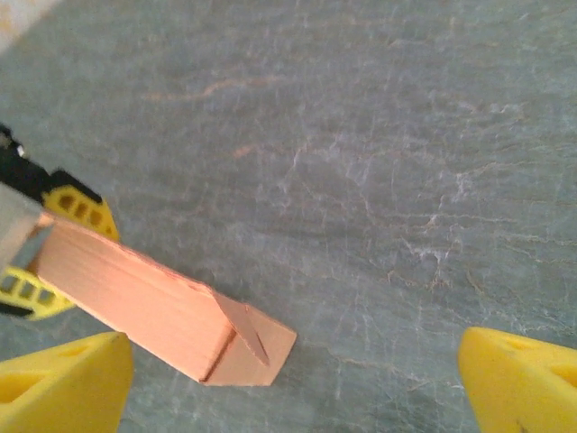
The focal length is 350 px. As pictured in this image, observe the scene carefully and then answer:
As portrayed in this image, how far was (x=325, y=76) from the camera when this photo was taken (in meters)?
0.384

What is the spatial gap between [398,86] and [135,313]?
0.312 meters

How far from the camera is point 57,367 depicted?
0.236 feet

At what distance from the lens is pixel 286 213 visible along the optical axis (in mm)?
315

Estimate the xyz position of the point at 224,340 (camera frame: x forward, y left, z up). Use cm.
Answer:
(16.7, 3.2, -6.0)

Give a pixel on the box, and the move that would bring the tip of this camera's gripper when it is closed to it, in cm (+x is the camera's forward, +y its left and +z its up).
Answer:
(144, 302), offset (9.1, 7.8, -1.2)

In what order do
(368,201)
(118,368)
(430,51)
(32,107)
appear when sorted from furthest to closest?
(32,107) → (430,51) → (368,201) → (118,368)

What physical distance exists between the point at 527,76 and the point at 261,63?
0.278 meters

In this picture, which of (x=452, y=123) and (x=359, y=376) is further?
(x=452, y=123)

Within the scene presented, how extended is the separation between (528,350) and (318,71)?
367 millimetres

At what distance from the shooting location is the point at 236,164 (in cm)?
35.6

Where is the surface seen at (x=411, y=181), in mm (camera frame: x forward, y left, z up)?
(300, -102, 27)

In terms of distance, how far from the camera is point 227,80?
1.381 feet

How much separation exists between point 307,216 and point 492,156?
0.534 feet

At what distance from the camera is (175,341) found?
0.171 metres

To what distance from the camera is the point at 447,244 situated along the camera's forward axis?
26.8 centimetres

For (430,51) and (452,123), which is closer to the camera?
(452,123)

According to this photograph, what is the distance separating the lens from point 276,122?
370 millimetres
